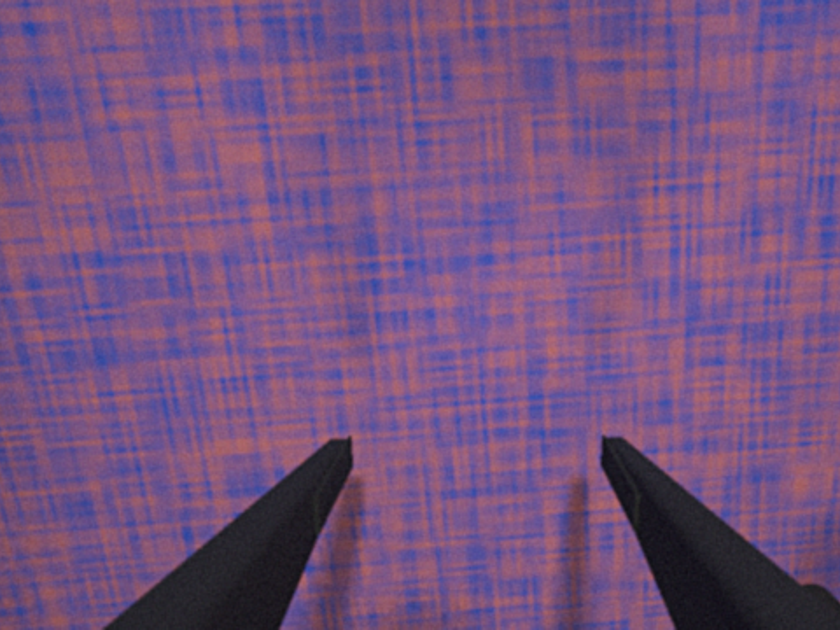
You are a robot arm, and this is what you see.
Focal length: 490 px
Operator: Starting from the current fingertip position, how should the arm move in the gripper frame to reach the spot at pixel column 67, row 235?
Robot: 0.119 m left, 0.057 m up, 0.023 m forward
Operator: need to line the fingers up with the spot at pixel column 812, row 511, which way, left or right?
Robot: right
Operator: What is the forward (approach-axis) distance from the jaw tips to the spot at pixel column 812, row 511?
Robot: 0.029 m
